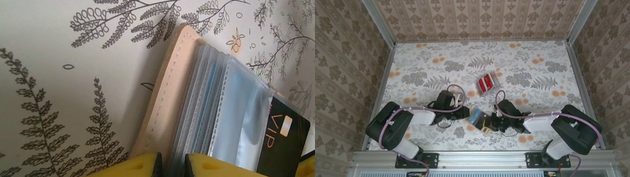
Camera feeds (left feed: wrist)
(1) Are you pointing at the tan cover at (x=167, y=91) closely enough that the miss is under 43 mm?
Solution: Yes
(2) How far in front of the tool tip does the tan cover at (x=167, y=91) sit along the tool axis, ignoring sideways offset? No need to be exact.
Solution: Roughly 17 mm
